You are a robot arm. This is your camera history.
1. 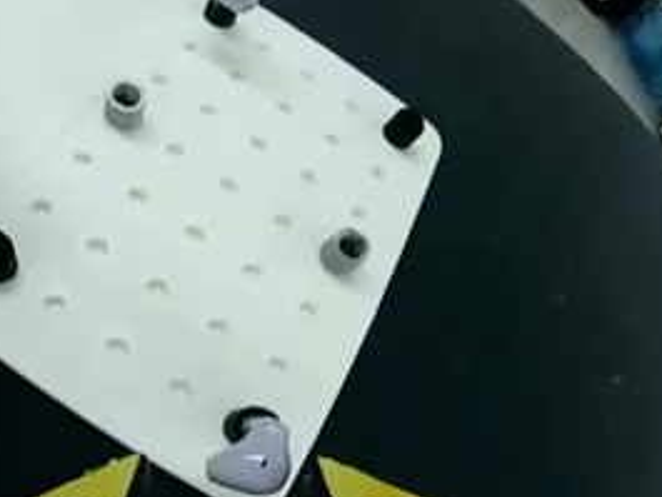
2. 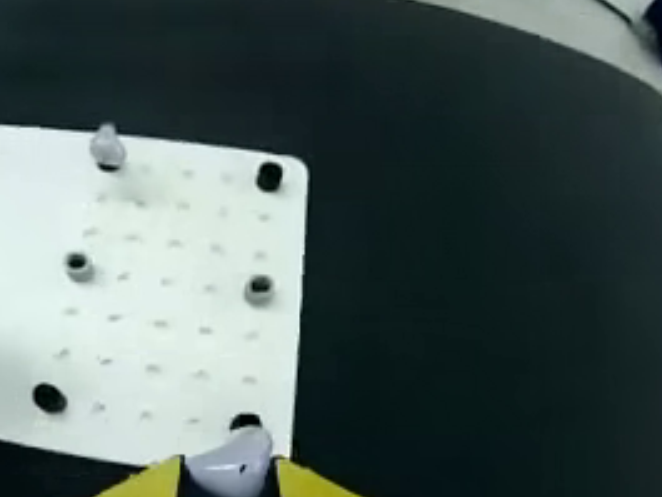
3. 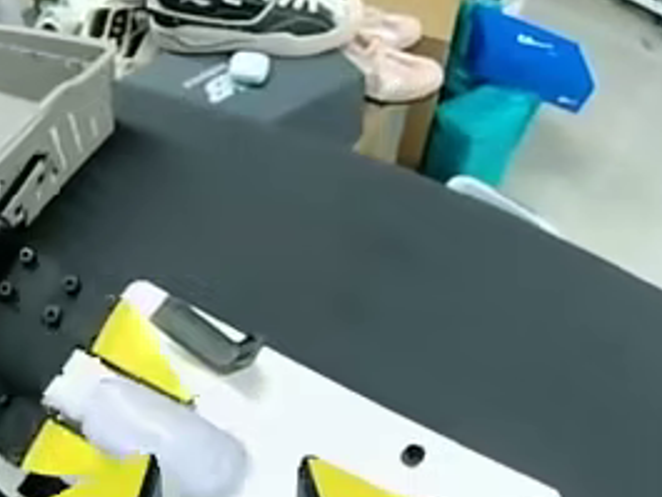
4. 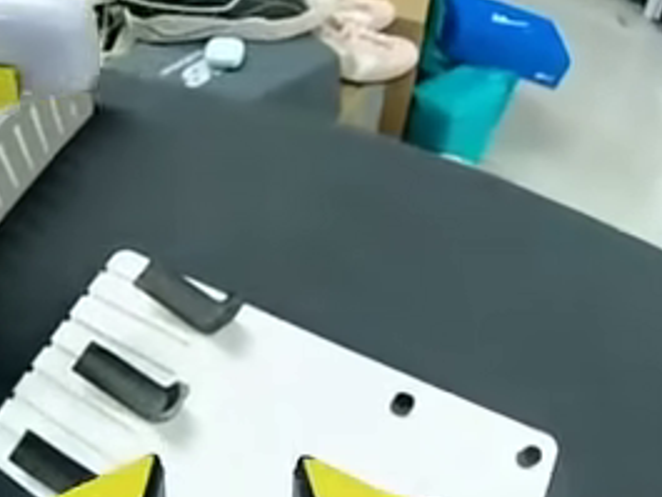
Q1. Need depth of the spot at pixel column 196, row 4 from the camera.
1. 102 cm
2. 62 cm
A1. 2

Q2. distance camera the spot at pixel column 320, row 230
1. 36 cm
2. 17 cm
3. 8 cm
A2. 1

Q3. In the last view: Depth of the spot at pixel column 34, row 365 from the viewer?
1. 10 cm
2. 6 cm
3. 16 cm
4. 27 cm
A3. 4

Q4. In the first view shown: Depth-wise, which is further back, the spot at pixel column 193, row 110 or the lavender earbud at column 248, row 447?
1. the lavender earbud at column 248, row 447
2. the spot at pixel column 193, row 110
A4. 2

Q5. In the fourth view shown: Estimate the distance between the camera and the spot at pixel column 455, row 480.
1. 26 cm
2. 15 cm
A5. 1

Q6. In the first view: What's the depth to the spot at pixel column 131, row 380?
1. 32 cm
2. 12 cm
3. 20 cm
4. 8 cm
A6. 2

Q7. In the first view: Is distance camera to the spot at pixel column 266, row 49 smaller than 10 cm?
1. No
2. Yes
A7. 1

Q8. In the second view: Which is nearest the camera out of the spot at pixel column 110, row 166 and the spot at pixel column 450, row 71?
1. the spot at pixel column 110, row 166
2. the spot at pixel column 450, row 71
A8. 1

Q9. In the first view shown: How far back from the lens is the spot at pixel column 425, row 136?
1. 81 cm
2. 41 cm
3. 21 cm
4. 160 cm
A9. 3

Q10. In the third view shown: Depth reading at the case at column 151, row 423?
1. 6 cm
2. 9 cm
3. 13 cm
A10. 3

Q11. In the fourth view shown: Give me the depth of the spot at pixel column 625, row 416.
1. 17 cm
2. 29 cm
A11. 2

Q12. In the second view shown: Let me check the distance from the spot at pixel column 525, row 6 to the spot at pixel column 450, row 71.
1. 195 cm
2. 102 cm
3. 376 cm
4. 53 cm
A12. 1

